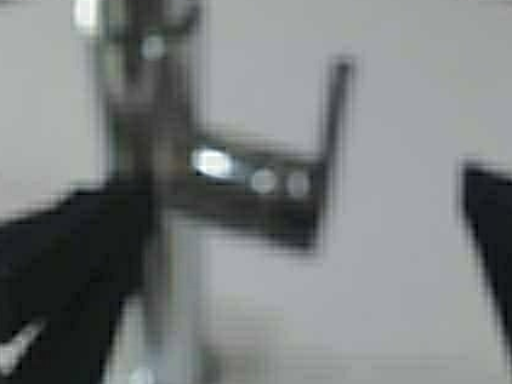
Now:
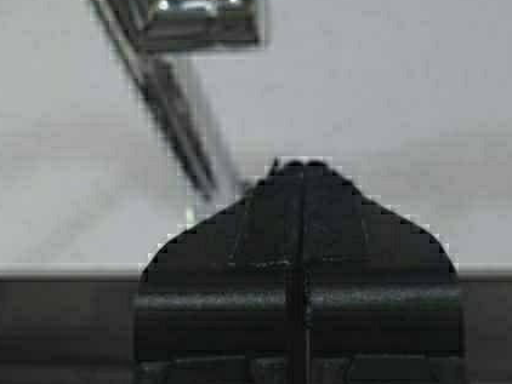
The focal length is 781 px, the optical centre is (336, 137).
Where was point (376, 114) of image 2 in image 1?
[394, 297]
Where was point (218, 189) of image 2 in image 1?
[185, 362]
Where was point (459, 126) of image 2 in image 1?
[488, 349]
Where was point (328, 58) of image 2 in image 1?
[354, 202]
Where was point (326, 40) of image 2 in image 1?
[359, 177]
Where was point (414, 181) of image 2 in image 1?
out of view
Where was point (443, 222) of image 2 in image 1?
out of view
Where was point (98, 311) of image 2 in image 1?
out of view
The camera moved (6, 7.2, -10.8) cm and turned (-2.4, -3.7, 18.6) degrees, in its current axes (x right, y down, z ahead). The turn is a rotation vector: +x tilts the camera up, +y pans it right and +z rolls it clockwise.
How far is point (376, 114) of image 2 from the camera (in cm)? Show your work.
Match in image 1: (394, 297)
Lens distortion: small
Corrected for the turn = (394, 297) rotated by (2.4, 3.7, -18.6) degrees = (487, 230)
Disparity in y = 230 − 114 = 116 px
Pixels from centre = 230 − 137 = 93 px
Depth = (focal length × move down − pixels from centre × move ahead) / disparity = (781 × 7.2 − 93 × (-10.8)) / 116 = (5623.2 − (-1004.4)) / 116 = 6627.6 / 116 = 57.1 cm
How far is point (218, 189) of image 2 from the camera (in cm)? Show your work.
Match in image 1: (185, 362)
Lens distortion: small
Corrected for the turn = (185, 362) rotated by (2.4, 3.7, -18.6) degrees = (310, 354)
Disparity in y = 354 − 189 = 165 px
Pixels from centre = 354 − 137 = 217 px
Depth = (focal length × move down − pixels from centre × move ahead) / disparity = (781 × 7.2 − 217 × (-10.8)) / 165 = (5623.2 − (-2343.6)) / 165 = 7966.8 / 165 = 48.3 cm
